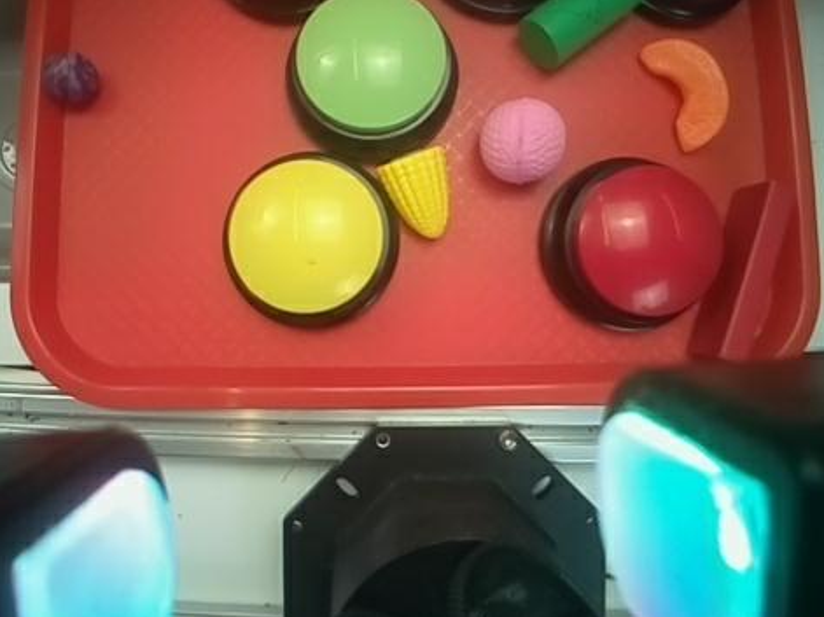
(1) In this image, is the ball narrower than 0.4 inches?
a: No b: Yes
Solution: a
